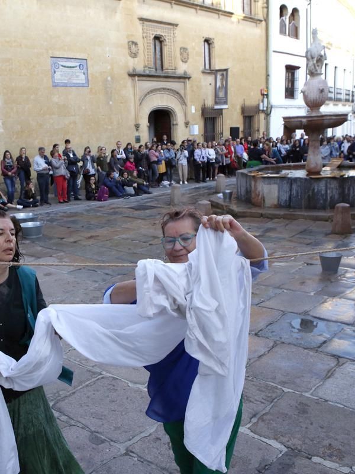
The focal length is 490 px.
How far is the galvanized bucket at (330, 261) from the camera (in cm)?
664.5
